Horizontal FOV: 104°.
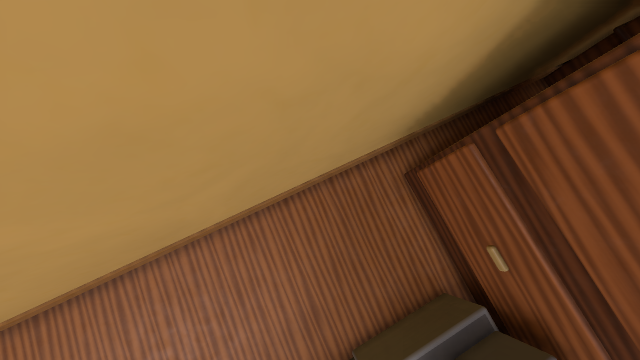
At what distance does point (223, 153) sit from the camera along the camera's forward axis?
395 mm

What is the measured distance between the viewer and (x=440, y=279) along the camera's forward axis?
0.987 meters

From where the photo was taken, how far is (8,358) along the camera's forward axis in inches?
31.28

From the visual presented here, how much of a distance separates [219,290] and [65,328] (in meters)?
0.491

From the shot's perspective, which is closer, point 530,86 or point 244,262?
point 244,262

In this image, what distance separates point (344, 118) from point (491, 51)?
1.181 feet

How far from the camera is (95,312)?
846 millimetres

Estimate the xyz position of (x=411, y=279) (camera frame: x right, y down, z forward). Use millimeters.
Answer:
(354, 385, 976)

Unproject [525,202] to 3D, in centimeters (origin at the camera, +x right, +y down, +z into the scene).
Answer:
(48.8, 5.3, 59.9)

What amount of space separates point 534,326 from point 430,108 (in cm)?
69.9

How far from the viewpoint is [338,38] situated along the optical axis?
26.9 cm

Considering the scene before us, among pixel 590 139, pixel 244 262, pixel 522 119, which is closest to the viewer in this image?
pixel 590 139

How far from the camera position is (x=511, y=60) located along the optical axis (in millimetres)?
696

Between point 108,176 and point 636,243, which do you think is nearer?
point 108,176

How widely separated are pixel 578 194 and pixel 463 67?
1.096 ft

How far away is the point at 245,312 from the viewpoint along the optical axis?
35.10 inches

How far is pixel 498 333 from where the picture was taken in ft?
2.388

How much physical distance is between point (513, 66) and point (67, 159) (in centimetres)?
104.7

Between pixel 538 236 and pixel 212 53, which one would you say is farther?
pixel 538 236

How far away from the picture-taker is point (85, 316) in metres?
0.841

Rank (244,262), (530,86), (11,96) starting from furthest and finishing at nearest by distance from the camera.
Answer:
1. (530,86)
2. (244,262)
3. (11,96)

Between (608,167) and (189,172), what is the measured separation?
2.245 ft

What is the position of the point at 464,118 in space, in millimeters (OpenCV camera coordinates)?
(670, -285, 1168)
